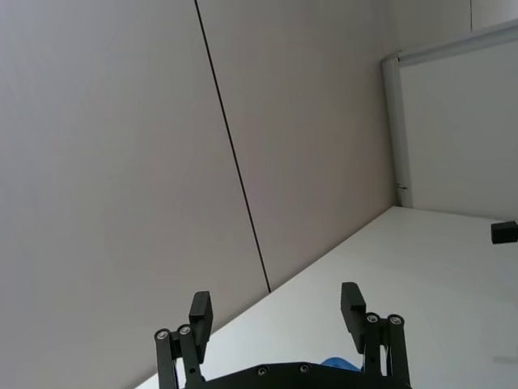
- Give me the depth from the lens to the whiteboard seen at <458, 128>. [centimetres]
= 63.0
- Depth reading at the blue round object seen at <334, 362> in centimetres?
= 30.8
